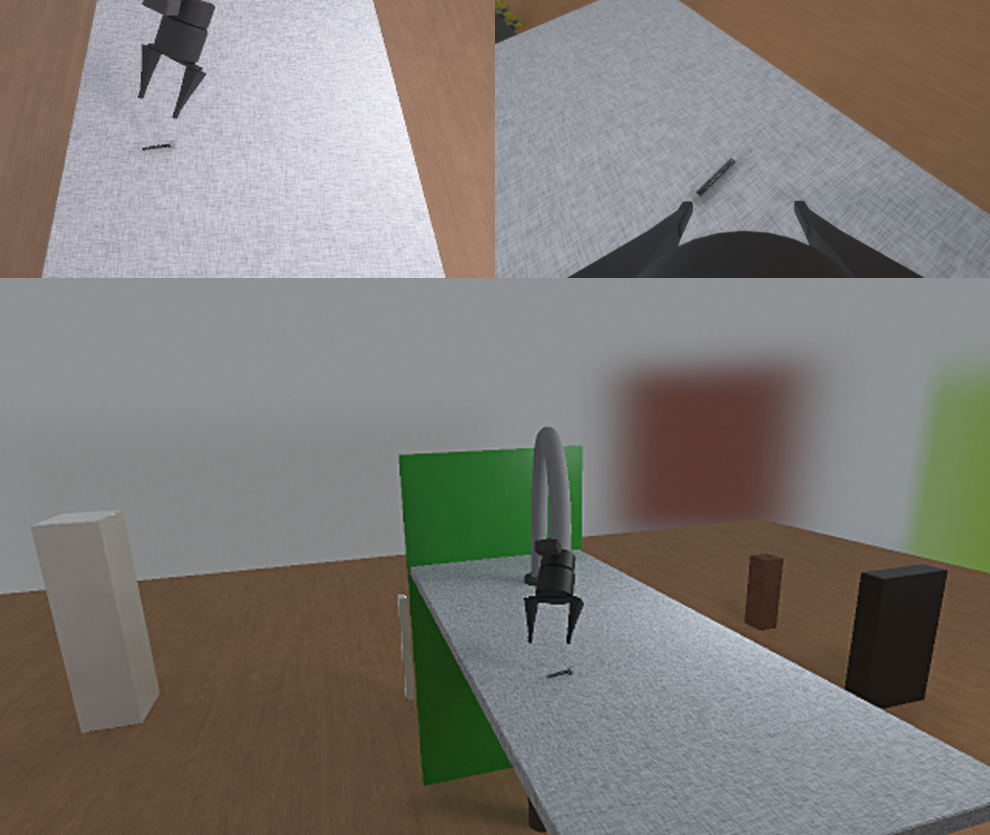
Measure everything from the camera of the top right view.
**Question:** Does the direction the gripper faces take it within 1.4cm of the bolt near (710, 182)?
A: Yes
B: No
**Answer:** B: No

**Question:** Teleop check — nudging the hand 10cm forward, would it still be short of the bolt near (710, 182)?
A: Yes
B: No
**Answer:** B: No

